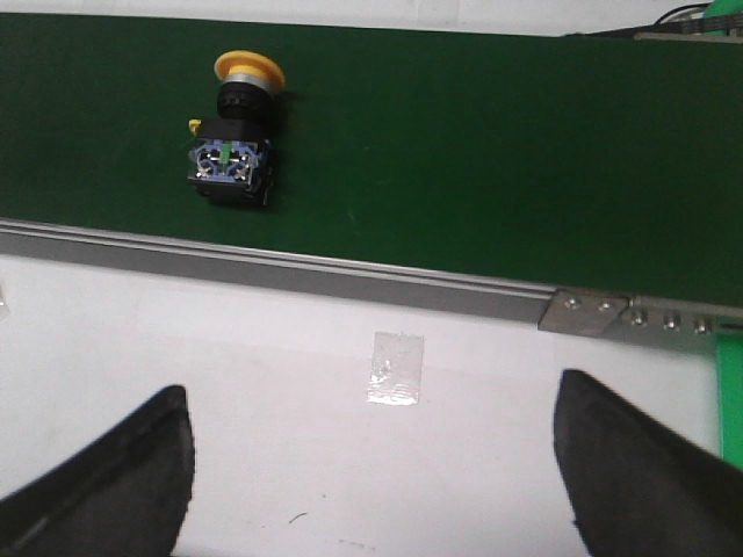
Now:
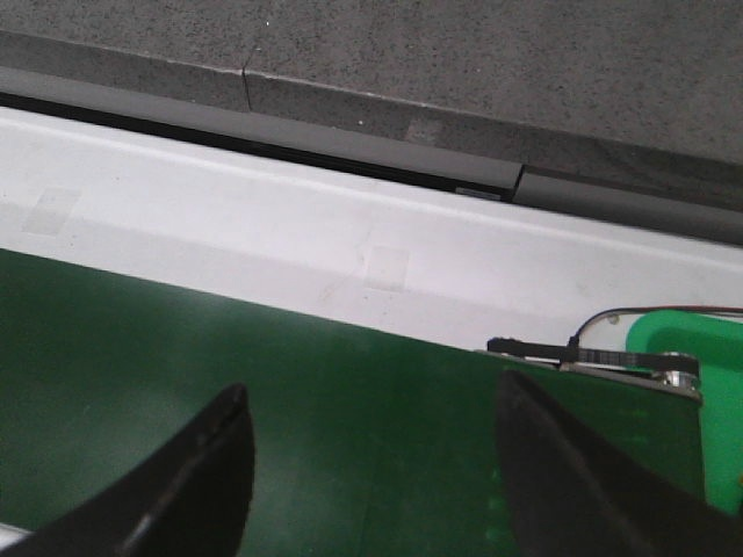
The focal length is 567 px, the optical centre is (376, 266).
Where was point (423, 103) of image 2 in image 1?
out of view
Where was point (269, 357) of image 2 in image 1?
[308, 54]
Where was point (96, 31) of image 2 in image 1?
out of view
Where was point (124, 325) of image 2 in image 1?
[165, 44]
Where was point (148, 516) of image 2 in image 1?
on the gripper
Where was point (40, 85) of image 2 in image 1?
out of view
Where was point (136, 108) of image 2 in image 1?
out of view
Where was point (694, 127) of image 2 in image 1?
out of view
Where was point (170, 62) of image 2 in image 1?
out of view
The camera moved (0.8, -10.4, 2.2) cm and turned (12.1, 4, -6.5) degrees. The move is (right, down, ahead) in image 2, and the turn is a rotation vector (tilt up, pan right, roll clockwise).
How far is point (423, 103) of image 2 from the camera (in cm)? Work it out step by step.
Same point in image 1: out of view, so can't triangulate
Depth by eye ≈ 37.3 cm
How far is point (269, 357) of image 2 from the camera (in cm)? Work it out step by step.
Same point in image 1: (308, 54)
Lens distortion: small
Without the rotation = (308, 54) rotated by (-12.1, -4, 6.5) degrees = (289, 173)
Shift in y = 173 - 357 = -184 px
Pixels from centre = 173 - 266 = -93 px
Depth = (focal length × move down - pixels from centre × move ahead) / shift = (567 × (-10.4) - (-93) × 2.2) / (-184) = (-5896.8 - (-204.6)) / (-184) = -5692.2 / (-184) = 30.9 cm
